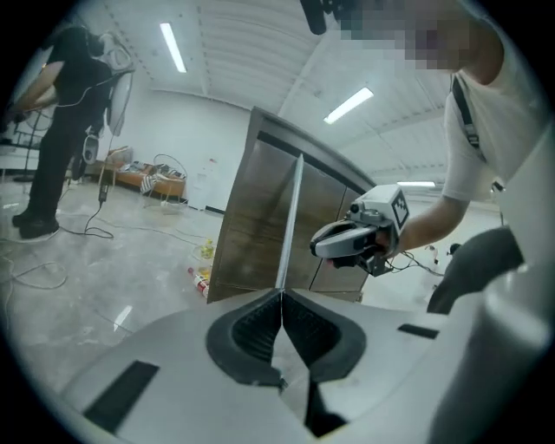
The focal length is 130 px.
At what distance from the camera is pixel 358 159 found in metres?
3.629

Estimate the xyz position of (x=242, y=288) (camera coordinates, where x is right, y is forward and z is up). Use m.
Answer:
(-0.132, 0.406, -0.224)

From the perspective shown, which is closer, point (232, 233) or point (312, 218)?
point (232, 233)

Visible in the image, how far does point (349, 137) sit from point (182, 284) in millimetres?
4180

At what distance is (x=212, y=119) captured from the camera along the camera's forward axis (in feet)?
8.366

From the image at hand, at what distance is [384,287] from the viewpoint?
4.434ft

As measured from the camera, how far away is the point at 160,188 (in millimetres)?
2028

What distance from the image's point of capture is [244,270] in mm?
397

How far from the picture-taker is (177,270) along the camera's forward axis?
608 mm

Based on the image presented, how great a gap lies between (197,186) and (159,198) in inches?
32.43

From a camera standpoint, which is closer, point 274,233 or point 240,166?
point 240,166

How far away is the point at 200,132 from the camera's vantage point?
8.316 feet

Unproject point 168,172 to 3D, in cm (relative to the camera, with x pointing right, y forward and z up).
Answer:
(-253.3, 229.7, 113.4)

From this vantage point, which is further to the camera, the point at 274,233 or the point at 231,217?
the point at 274,233

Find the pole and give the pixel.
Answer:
(290, 226)

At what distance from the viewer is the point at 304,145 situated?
1.275ft

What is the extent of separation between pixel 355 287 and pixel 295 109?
3.581 m

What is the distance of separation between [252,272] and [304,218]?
9.89 inches
